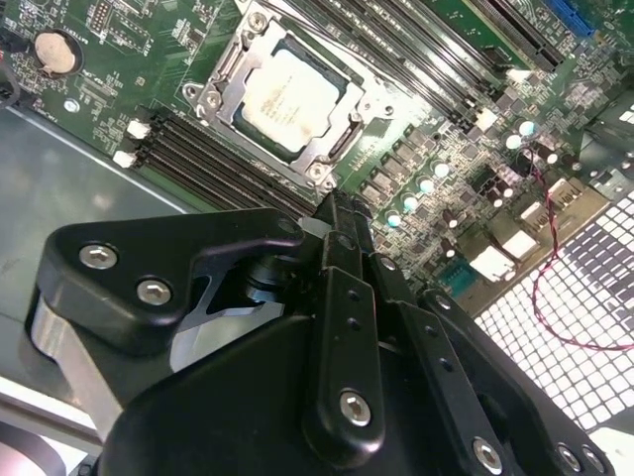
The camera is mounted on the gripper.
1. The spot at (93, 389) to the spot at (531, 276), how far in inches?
8.9
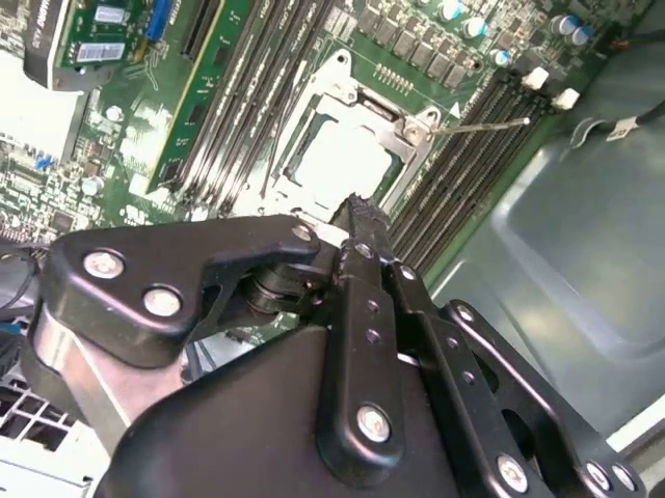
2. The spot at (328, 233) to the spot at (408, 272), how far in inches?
1.1
